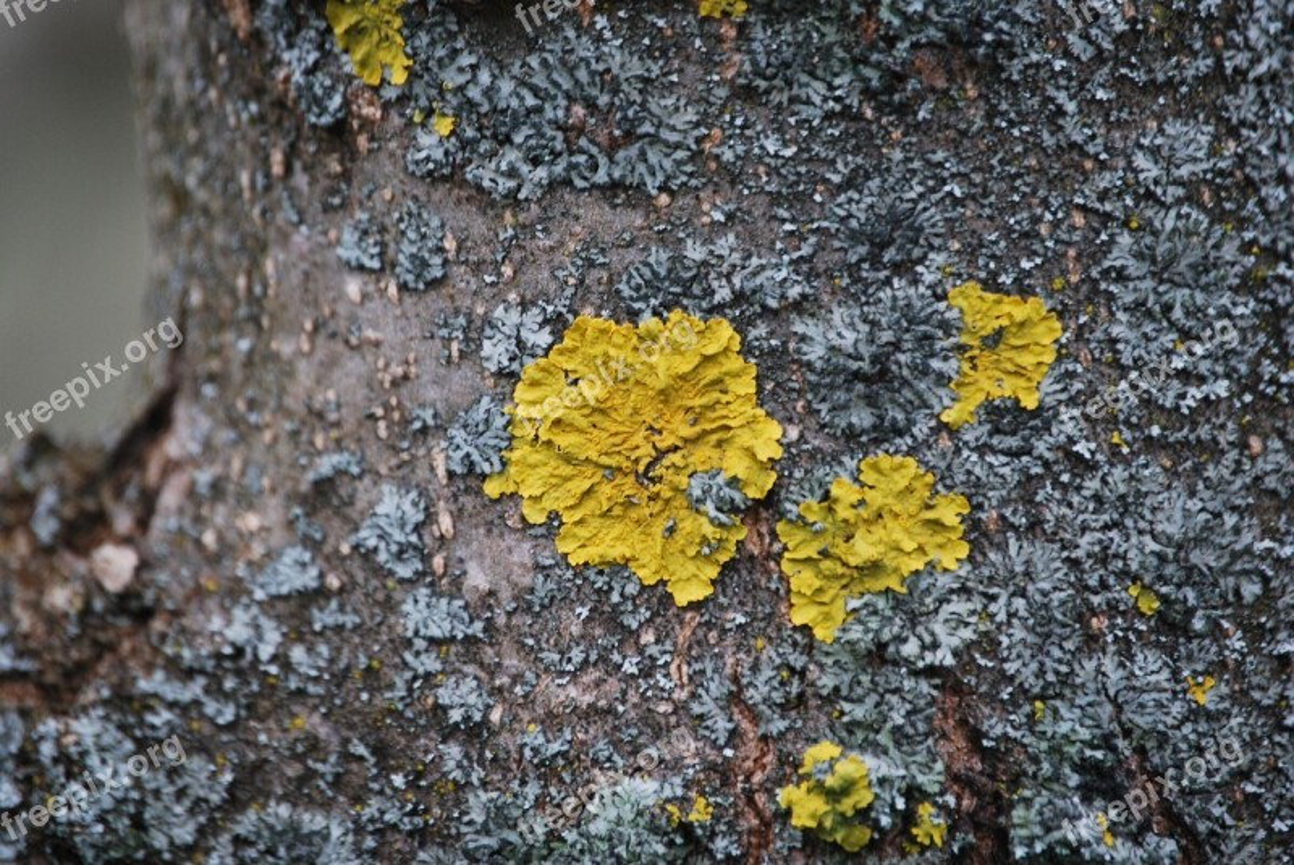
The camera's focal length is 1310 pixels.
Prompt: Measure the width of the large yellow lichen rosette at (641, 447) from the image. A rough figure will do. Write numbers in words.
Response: Four centimetres

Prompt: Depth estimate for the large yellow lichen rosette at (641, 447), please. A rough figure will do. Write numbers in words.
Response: Twenty-one centimetres

